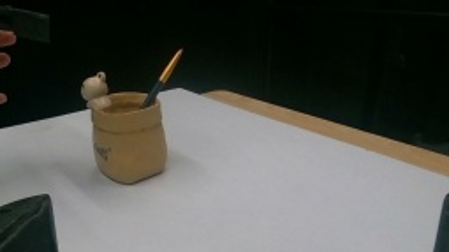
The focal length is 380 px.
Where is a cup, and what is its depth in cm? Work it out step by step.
Location: (131, 150)
Opposite edges: (93, 140), (165, 136)
Apparent span = sqrt((165 - 93)**2 + (140 - 136)**2) = 72 px
Actual span ~ 7.4 cm
Depth = focal length * actual span / apparent span = 380 * 7.4 / 72 = 39.1 cm
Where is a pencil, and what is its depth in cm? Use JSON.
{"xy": [148, 103], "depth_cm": 40.3}
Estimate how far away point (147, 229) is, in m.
0.329
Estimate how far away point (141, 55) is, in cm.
93.6
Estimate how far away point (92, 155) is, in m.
0.469
